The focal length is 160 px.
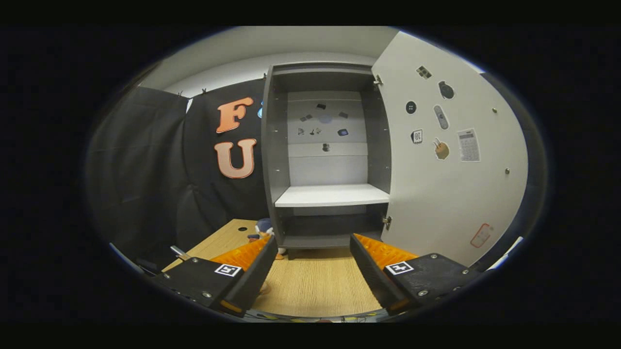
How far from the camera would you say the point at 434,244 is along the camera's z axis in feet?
0.685

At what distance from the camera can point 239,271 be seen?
0.071 m

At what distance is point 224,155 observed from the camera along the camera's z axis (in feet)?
3.141

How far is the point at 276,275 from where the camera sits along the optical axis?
433 millimetres

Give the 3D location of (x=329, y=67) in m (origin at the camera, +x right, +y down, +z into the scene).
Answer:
(0.071, -0.490, 0.454)

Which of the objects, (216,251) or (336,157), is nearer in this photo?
(216,251)

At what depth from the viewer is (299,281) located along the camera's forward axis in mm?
403

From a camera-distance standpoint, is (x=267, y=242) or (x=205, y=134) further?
(x=205, y=134)

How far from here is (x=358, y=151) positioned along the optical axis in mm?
751

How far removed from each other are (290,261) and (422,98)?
706 mm

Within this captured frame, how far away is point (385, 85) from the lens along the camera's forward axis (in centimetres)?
37.1

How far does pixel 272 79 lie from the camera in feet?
1.395

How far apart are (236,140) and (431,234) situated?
1118 millimetres

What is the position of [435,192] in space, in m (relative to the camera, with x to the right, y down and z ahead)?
(0.238, 0.031, 0.227)

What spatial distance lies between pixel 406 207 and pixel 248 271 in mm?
400

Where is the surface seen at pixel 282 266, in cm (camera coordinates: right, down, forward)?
(-10.8, 37.7, 48.6)

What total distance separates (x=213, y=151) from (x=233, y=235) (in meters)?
0.689

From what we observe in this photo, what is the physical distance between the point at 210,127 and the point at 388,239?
131.5 cm

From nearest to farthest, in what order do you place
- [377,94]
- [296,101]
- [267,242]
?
[267,242], [377,94], [296,101]

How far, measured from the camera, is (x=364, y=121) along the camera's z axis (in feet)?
2.396

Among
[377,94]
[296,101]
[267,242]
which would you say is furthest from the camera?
[296,101]

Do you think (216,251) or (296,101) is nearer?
(216,251)

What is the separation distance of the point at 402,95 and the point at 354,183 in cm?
55.5
